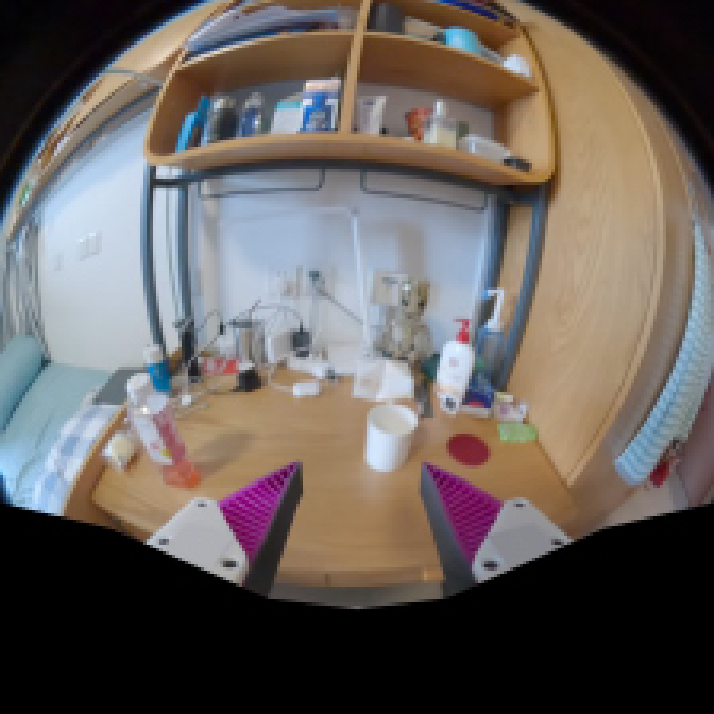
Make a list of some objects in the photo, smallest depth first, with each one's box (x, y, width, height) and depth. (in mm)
1. desk lamp: [421, 462, 150, 134]; 76 mm
2. desk lamp: [147, 462, 156, 134]; 76 mm
3. clear plastic bottle: [128, 373, 73, 115]; 275 mm
4. white cup: [363, 405, 55, 67]; 458 mm
5. red round coaster: [446, 434, 45, 31]; 470 mm
6. blue bottle: [143, 344, 29, 51]; 482 mm
7. green sticky note: [497, 424, 39, 19]; 503 mm
8. white pump bottle: [434, 319, 41, 95]; 571 mm
9. white power adapter: [293, 379, 29, 19]; 595 mm
10. blue bottle: [475, 290, 29, 96]; 608 mm

